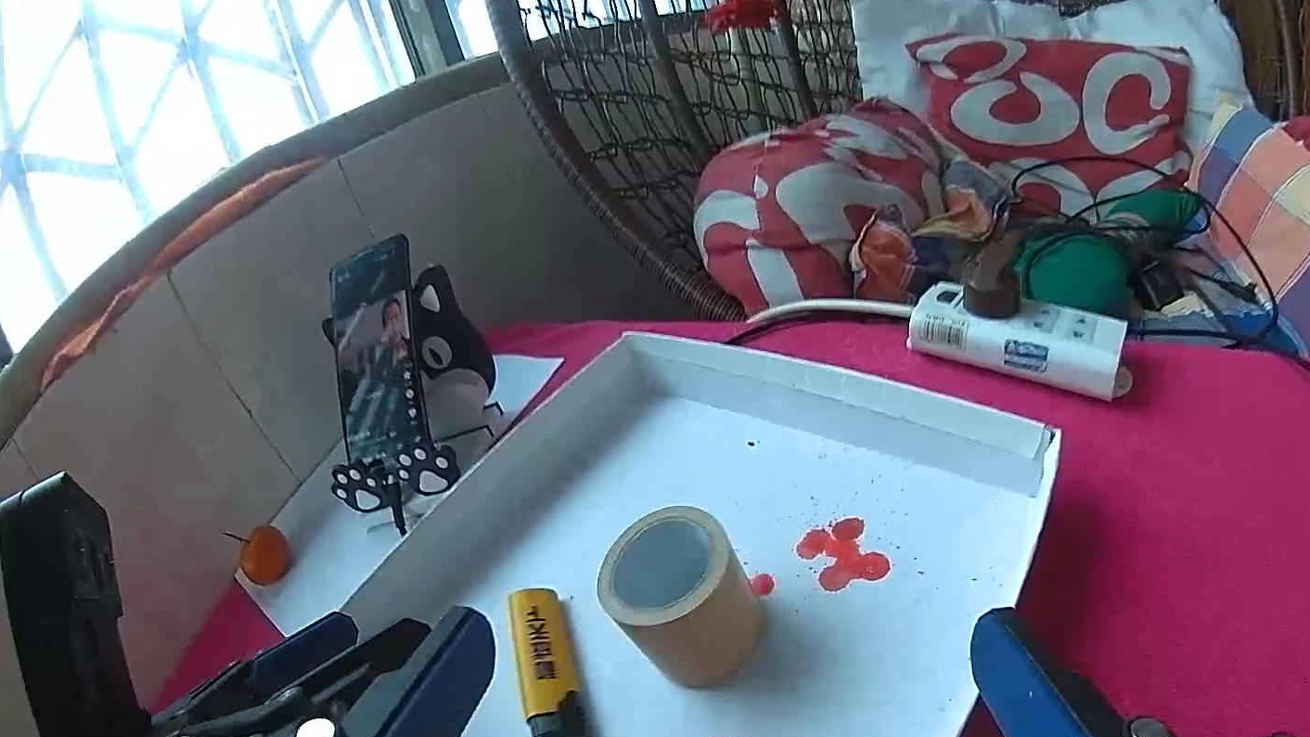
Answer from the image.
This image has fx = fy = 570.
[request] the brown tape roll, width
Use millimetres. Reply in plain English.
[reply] Looks like 47 mm.
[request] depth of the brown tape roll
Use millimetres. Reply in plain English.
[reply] Roughly 202 mm from the viewpoint.
